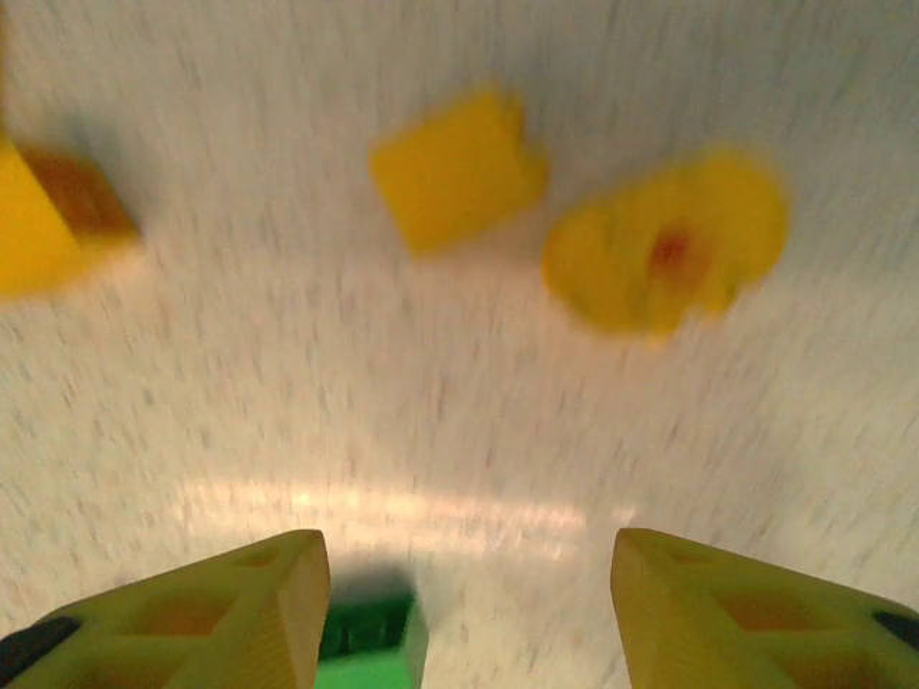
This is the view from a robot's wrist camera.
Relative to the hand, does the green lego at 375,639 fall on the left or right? Left, that's it.
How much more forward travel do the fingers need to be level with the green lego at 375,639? 5.5cm more.
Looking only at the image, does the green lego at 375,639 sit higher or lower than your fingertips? The green lego at 375,639 is lower in the image.
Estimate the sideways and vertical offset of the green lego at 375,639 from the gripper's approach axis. You'd move 3.0cm to the left and 9.6cm down.
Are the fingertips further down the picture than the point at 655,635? No.
